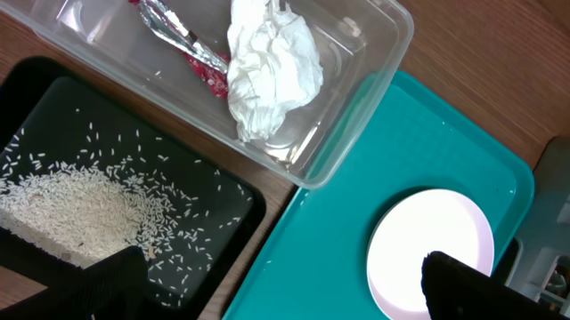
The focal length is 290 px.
Q: In the wrist camera image, does the gripper need to move up or down to point straight at the white tissue at 276,70? Reply in plain English.
A: In the camera picture, the jaws need to travel toward the white tissue at 276,70 by going up.
Q: How far into the scene is the white tissue at 276,70, counting from the camera? Reply in plain English.
A: Measured from the camera, the white tissue at 276,70 is 29.4 cm away.
Q: Figure out the distance from the fingertips to the teal tray at 422,149. Reply in plain English.
A: From the end effector fingertips to the teal tray at 422,149 it is 34.6 cm.
